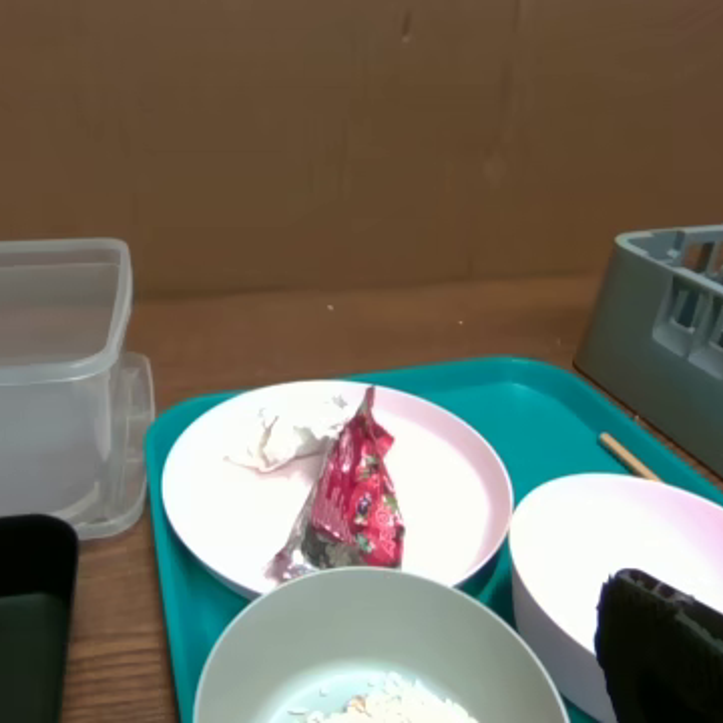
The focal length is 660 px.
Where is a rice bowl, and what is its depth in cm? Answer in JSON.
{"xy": [346, 643], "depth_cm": 26.7}
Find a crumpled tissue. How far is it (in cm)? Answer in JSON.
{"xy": [278, 436], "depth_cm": 37.4}
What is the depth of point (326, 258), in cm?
62.5
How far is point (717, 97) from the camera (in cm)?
62.1
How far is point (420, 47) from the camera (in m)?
0.55
